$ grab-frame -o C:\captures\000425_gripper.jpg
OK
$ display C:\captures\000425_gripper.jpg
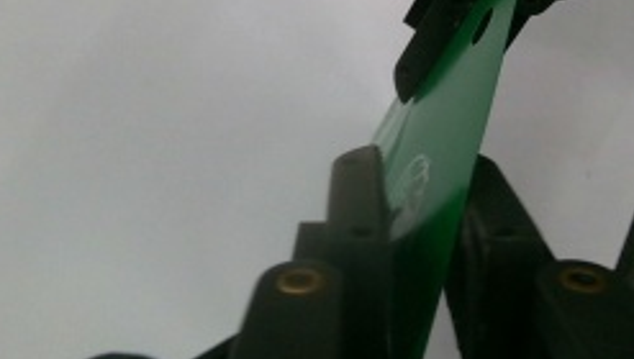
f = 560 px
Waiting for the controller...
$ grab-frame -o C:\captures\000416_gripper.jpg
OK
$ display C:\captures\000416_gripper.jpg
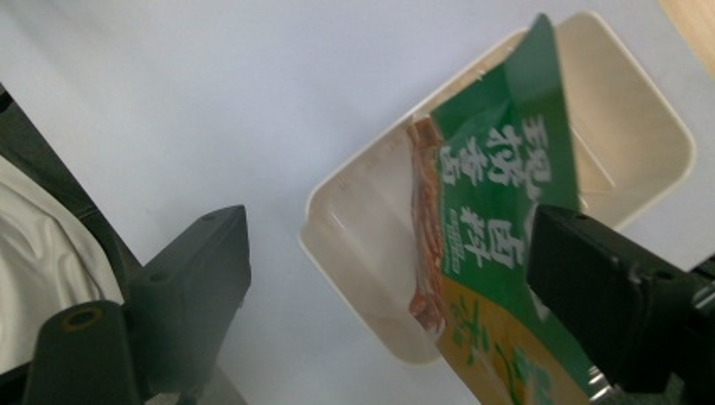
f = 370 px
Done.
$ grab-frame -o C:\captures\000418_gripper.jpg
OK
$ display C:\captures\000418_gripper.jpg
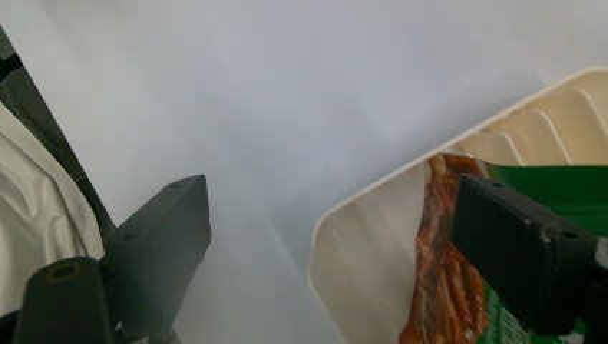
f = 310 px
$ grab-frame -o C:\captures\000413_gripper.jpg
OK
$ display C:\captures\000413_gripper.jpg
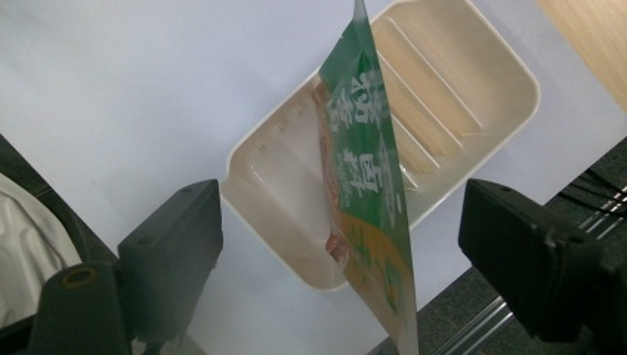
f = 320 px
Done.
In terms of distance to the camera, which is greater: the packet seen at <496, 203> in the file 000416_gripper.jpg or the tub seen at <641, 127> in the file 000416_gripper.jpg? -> The tub.
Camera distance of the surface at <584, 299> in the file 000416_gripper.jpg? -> Around 7.6 centimeters.
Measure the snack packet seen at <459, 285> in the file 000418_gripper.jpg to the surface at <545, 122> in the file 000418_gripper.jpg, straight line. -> 11.5 centimeters or so.
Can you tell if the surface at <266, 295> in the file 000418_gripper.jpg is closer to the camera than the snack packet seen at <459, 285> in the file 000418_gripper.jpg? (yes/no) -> no
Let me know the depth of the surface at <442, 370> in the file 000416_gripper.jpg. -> Its depth is about 32.9 centimeters.
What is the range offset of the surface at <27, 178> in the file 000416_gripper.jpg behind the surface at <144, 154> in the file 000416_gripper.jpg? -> Estimated 10.5 centimeters.
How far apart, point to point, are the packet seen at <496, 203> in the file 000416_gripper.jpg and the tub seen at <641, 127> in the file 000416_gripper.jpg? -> About 16.8 centimeters apart.
